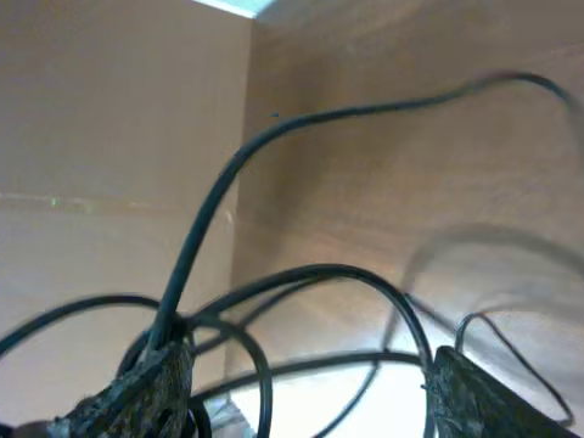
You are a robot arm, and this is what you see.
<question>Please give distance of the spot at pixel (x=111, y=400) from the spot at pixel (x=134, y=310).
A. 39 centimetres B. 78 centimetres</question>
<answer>B. 78 centimetres</answer>
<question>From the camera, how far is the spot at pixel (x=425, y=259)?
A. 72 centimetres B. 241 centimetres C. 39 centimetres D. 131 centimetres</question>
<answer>C. 39 centimetres</answer>
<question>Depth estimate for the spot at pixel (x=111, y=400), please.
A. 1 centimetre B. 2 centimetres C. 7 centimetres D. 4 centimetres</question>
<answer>C. 7 centimetres</answer>
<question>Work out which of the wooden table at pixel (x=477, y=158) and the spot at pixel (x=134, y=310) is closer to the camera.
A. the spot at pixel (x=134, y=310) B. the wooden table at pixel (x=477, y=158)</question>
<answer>B. the wooden table at pixel (x=477, y=158)</answer>
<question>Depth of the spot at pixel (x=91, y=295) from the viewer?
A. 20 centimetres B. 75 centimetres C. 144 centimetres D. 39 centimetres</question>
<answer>B. 75 centimetres</answer>
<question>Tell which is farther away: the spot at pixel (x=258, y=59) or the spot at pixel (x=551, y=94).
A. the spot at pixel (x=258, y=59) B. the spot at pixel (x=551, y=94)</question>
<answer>A. the spot at pixel (x=258, y=59)</answer>
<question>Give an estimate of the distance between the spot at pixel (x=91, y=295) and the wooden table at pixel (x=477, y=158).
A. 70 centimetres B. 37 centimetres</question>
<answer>A. 70 centimetres</answer>
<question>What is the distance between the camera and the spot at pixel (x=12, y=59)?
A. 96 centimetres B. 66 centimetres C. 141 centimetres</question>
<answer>B. 66 centimetres</answer>
